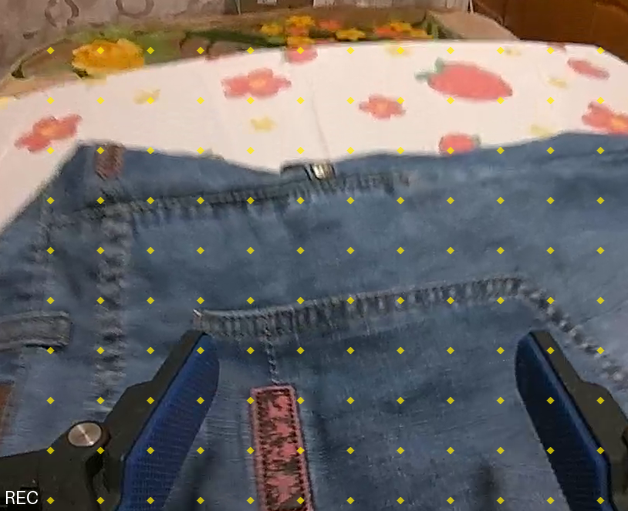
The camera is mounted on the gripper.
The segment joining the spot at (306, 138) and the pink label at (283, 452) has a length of 8.2 inches.
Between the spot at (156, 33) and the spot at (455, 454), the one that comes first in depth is the spot at (455, 454).
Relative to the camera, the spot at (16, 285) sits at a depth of 7.2 inches.
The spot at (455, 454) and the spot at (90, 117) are 13.1 inches apart.
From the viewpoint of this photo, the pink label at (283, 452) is 5.5 inches away.
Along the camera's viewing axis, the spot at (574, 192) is 8.5 inches out.
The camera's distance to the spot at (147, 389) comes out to 3.6 inches.
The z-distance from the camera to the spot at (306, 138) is 11.8 inches.
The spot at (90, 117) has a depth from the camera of 12.9 inches.
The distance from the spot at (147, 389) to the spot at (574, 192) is 8.5 inches.
